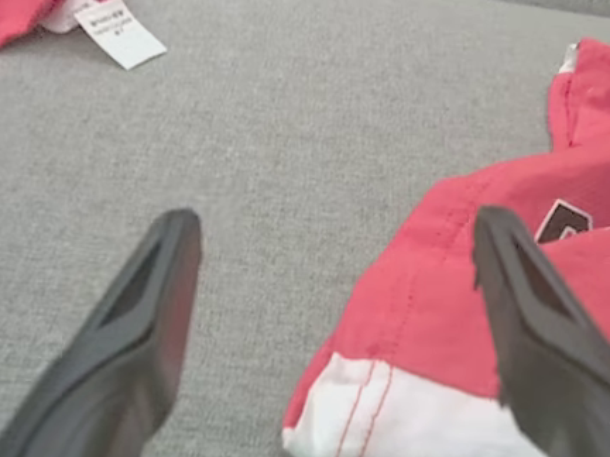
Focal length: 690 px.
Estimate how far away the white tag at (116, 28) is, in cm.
30.8
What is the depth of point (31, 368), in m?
0.179
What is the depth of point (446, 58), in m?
0.335
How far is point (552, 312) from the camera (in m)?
0.083
